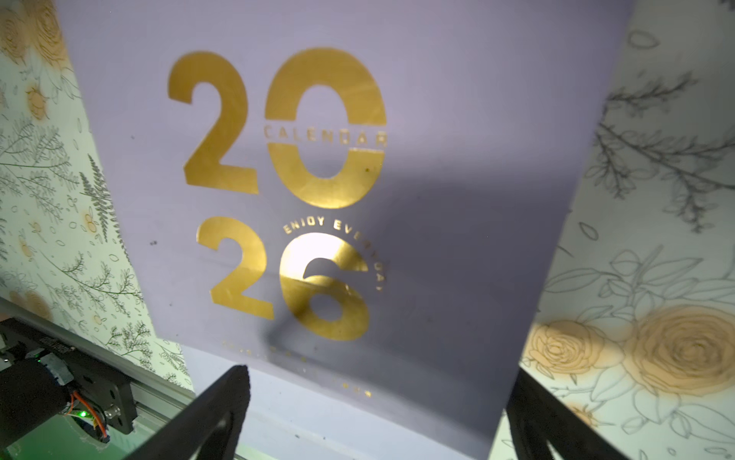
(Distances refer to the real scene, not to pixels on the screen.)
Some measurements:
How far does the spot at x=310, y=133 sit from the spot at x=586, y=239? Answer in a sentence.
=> As the crow flies, the spot at x=586, y=239 to the spot at x=310, y=133 is 109 mm.
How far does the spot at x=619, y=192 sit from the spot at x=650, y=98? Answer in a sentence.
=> As the crow flies, the spot at x=650, y=98 to the spot at x=619, y=192 is 29 mm.
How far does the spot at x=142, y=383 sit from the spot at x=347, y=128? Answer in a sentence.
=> As the crow flies, the spot at x=347, y=128 to the spot at x=142, y=383 is 315 mm.
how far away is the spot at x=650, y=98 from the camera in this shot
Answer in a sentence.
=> Seen from the camera, the spot at x=650, y=98 lies at a depth of 85 mm.
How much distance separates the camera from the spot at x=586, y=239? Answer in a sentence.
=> The camera is separated from the spot at x=586, y=239 by 101 mm.
